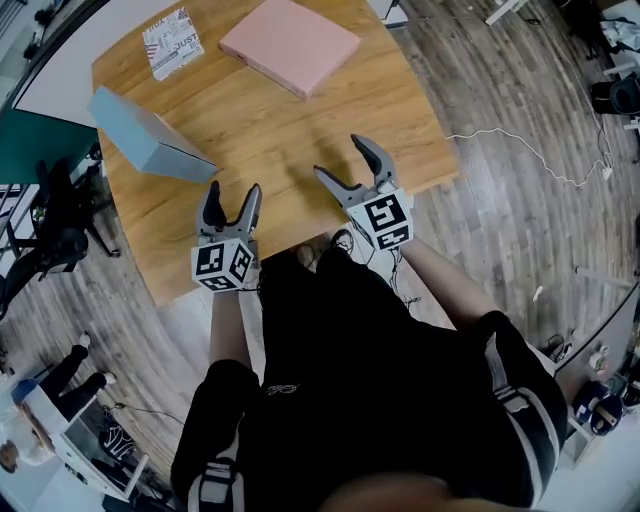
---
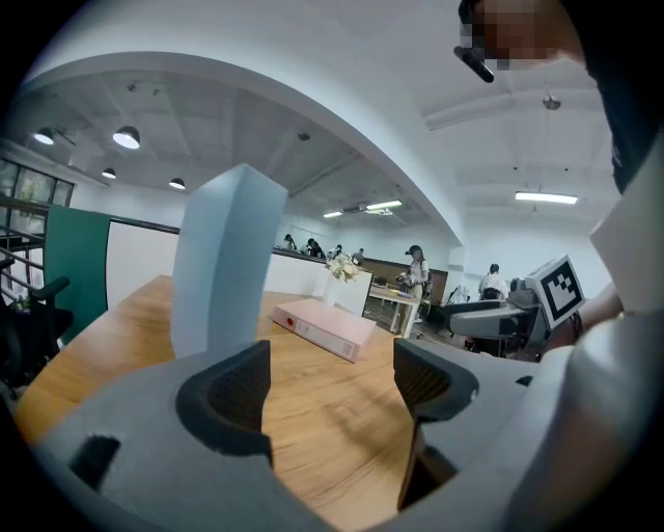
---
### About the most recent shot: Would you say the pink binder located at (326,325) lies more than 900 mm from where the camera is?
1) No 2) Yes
1)

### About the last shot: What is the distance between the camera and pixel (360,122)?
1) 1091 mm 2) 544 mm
1)

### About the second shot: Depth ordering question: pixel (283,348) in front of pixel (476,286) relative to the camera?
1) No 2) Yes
2)

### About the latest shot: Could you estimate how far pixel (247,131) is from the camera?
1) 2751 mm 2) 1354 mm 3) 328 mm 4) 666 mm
1)

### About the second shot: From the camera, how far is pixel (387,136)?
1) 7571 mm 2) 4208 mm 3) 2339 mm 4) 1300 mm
4)

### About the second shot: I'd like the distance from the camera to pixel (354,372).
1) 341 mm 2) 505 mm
1)

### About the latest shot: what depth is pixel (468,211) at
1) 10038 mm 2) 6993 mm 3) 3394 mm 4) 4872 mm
3)

